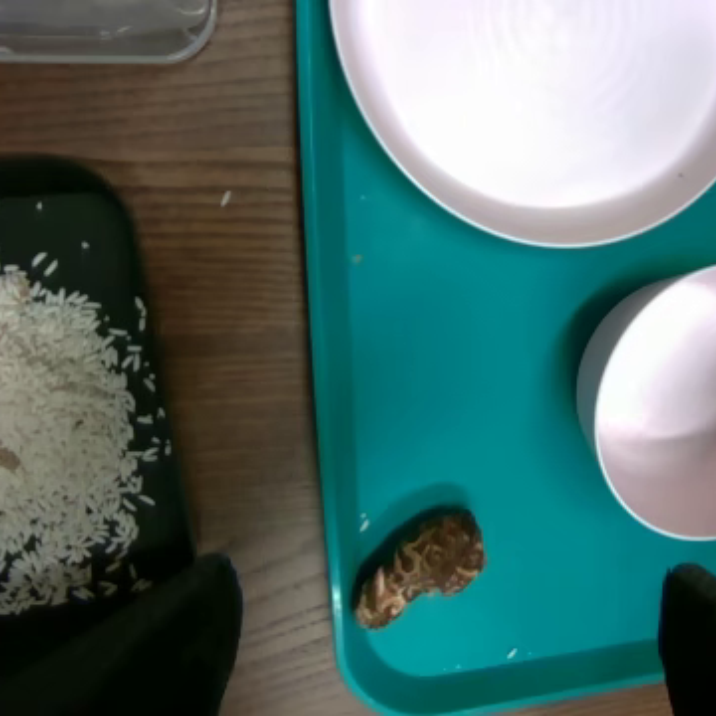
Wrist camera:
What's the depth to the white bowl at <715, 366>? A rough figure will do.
321mm
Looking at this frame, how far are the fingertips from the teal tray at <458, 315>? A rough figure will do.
199mm
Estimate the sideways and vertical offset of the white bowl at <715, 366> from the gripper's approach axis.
right 131mm, then down 72mm
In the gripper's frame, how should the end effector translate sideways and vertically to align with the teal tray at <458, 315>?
right 3mm, then down 36mm
